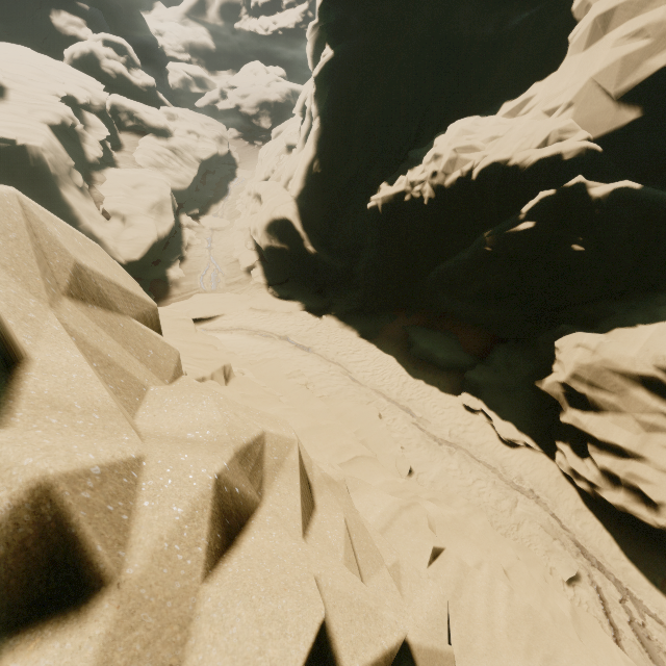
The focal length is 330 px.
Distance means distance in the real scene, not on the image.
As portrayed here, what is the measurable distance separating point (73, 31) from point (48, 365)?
191ft

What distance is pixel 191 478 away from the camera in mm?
986

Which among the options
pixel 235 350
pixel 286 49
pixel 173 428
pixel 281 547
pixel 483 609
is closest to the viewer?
pixel 281 547

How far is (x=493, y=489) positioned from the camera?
1281cm

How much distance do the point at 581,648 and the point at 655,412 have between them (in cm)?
955

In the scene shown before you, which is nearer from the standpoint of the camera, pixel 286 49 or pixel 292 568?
pixel 292 568

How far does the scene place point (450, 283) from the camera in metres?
16.1

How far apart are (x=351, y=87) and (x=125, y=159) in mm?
22415

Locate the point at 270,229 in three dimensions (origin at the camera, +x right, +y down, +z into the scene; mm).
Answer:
(-4709, -7744, 24906)

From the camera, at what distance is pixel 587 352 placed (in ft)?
36.7

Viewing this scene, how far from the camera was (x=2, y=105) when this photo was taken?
2156 cm

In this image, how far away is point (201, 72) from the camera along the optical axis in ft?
212

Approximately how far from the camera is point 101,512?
0.71m

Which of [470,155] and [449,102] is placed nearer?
[470,155]

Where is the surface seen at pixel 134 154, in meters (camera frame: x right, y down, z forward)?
(-18.40, -16.56, 30.91)

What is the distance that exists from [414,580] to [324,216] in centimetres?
2416

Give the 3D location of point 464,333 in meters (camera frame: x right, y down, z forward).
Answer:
(7.76, 0.03, 19.64)

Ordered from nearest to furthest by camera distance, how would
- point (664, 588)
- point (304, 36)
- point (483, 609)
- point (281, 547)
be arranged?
point (281, 547), point (483, 609), point (664, 588), point (304, 36)

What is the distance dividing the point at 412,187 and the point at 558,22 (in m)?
8.23

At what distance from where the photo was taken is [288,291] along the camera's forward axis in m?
25.0

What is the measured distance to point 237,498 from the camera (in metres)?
1.22

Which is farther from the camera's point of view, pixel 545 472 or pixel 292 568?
pixel 545 472

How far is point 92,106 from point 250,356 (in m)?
29.2
